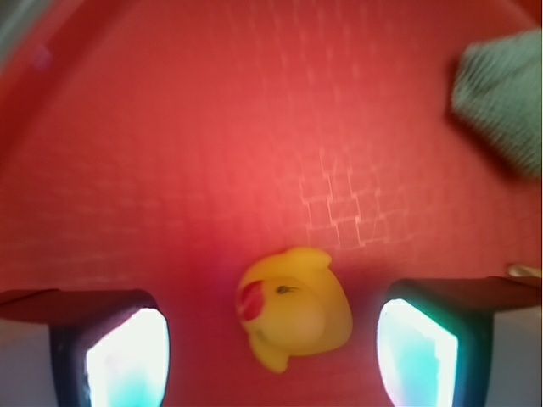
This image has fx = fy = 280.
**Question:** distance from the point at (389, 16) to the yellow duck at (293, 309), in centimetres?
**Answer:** 11.5 centimetres.

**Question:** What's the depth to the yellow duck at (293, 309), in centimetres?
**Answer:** 7.9 centimetres.

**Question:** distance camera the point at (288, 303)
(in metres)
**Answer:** 0.079 metres.

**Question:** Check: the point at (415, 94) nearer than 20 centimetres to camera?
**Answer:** Yes.

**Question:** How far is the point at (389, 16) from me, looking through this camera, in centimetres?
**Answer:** 10.3 centimetres.

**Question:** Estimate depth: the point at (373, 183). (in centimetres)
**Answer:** 10.0 centimetres.

